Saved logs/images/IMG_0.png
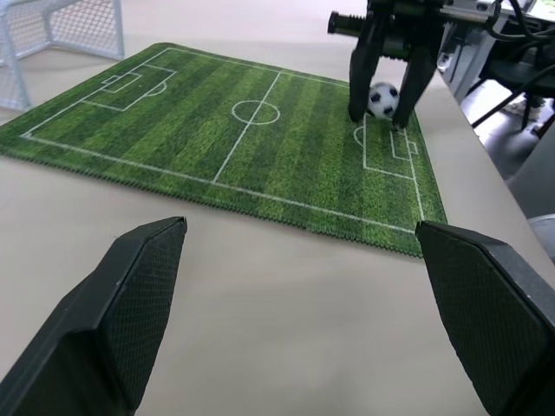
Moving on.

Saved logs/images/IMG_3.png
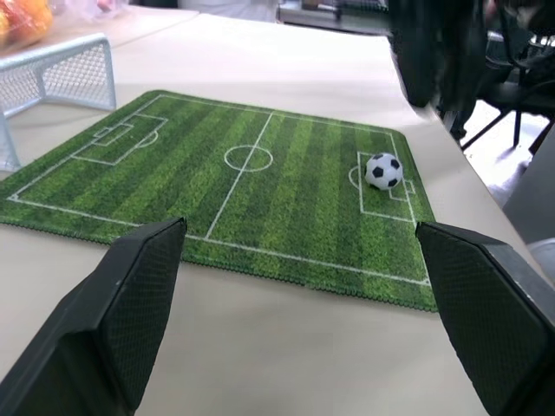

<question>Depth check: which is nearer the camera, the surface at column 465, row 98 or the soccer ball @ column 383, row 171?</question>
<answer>the surface at column 465, row 98</answer>
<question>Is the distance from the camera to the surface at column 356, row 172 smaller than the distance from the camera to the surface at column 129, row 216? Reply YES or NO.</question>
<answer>NO</answer>
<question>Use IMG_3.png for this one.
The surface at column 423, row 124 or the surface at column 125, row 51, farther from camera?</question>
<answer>the surface at column 125, row 51</answer>
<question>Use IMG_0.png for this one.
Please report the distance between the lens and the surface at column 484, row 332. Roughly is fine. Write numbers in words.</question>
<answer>seven centimetres</answer>
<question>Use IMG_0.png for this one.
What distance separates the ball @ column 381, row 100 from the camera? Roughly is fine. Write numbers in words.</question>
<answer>twenty-three centimetres</answer>
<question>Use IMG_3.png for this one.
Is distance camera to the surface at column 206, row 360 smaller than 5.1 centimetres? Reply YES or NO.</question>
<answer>NO</answer>
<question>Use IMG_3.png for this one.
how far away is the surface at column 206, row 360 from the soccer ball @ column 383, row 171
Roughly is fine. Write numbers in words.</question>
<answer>fifteen centimetres</answer>
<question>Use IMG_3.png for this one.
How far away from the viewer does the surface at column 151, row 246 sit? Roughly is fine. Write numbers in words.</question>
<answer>eight centimetres</answer>
